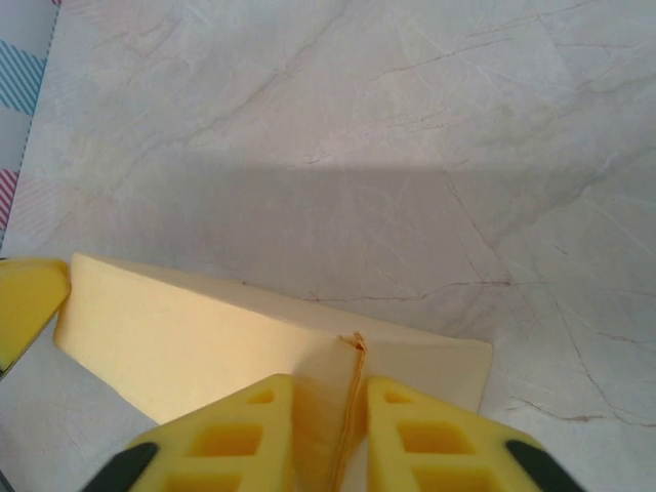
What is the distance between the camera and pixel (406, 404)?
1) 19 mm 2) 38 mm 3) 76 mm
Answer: 3
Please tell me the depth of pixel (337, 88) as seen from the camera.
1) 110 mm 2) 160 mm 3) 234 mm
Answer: 3
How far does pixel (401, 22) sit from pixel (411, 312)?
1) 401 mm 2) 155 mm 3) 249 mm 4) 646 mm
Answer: 2
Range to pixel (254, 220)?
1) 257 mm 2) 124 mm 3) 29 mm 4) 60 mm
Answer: 1
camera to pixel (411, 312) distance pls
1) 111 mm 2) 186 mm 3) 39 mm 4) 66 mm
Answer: 2
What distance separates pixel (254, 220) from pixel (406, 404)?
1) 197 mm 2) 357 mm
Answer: 1
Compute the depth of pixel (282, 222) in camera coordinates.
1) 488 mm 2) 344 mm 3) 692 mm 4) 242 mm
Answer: 4
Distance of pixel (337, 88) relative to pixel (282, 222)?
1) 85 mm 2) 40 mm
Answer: 1
